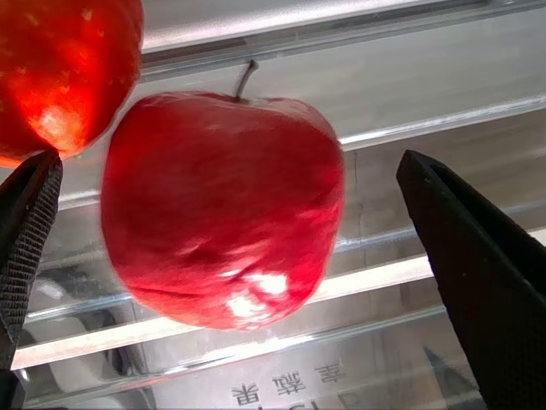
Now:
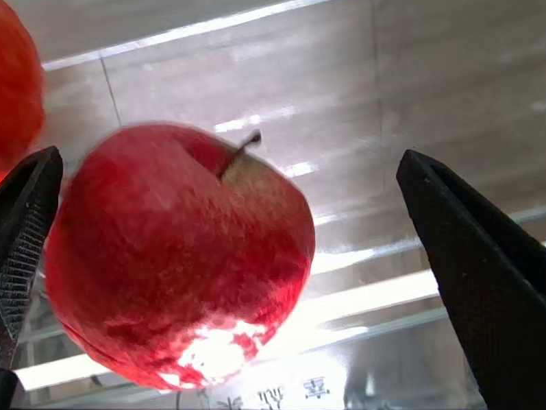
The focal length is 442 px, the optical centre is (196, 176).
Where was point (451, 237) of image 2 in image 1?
on the gripper
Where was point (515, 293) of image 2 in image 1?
on the gripper
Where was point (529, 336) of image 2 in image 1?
on the gripper
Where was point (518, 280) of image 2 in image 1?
on the gripper
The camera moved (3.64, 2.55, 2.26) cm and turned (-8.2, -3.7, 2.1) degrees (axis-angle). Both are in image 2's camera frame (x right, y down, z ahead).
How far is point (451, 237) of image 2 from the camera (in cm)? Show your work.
Match in image 1: it moves with the camera, so can't triangulate
Depth by eye ~ 9.5 cm
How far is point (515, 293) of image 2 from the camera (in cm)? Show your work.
Match in image 1: it moves with the camera, so can't triangulate
Depth by eye ~ 7.6 cm
